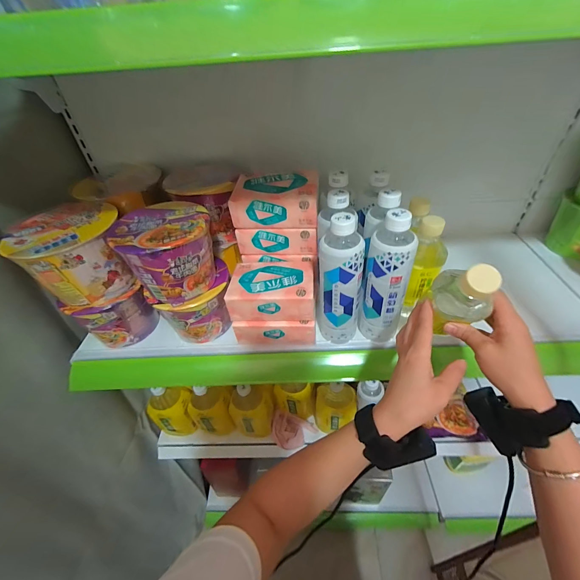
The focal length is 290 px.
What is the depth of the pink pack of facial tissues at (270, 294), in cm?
47.1
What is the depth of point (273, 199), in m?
0.438
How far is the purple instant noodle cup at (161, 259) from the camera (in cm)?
43.3
